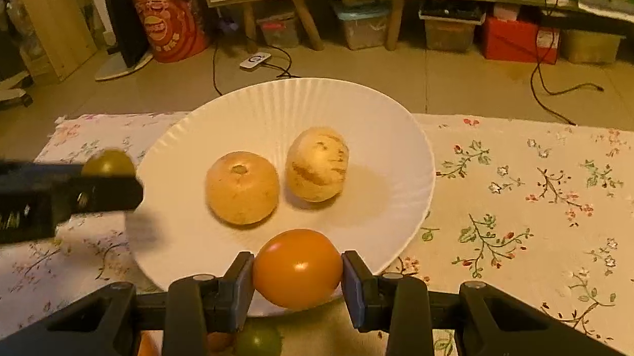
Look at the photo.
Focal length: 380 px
(1) check: width of the orange fruit seen at column 298, row 268 < 0.015 m? Write 1 for yes and 0 for no.
Solution: 0
(2) Of the floral cloth seen at column 555, row 210 and the orange fruit seen at column 298, row 268, which one is farther from the camera?
Solution: floral cloth
